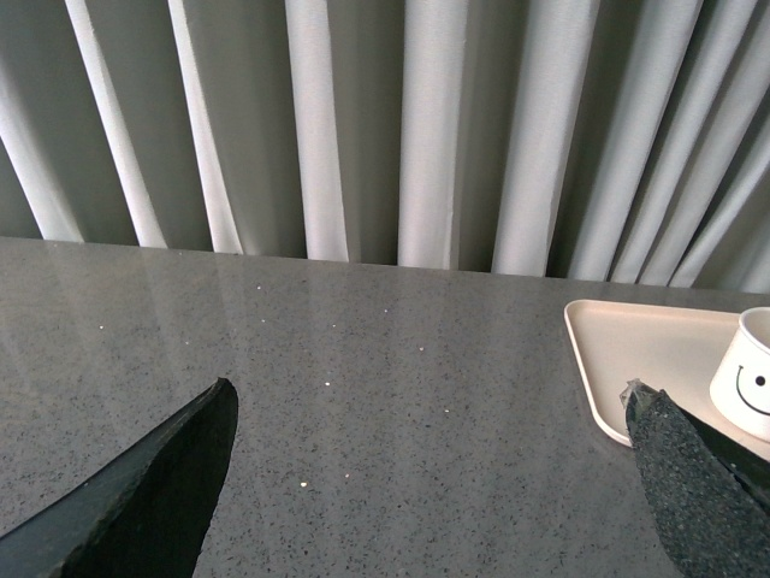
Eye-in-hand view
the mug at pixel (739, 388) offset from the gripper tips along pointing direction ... 23.7cm.
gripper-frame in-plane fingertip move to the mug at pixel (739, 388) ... 29.8cm to the right, 20.4cm down.
